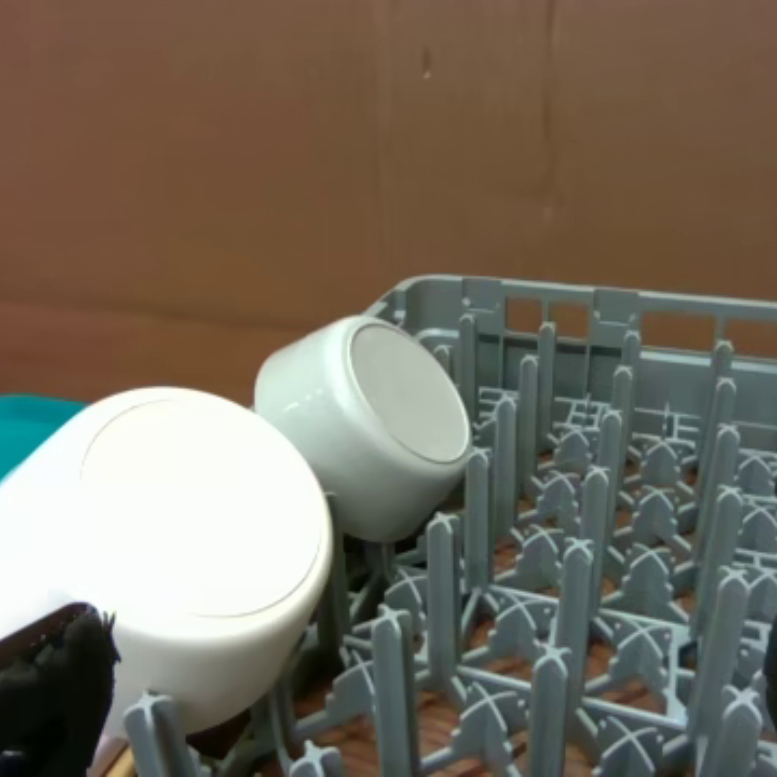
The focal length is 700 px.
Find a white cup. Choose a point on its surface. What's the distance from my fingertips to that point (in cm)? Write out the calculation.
Where the fingertips would meet: at (437, 642), depth: about 9.5 cm
White cup: at (154, 519), depth: about 21.5 cm
Ahead = object depth - fingertip depth = 21.5 - 9.5 = 12.0 cm
Right of the fingertips: about -8.7 cm
Down from the fingertips: about 0.6 cm
Distance = sqrt(ahead^2 + right^2 + down^2) = sqrt(12.0^2 + (-8.7)^2 + 0.6^2) = 14.8 cm
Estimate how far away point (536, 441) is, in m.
0.43
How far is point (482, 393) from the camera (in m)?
0.53
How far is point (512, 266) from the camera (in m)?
0.61
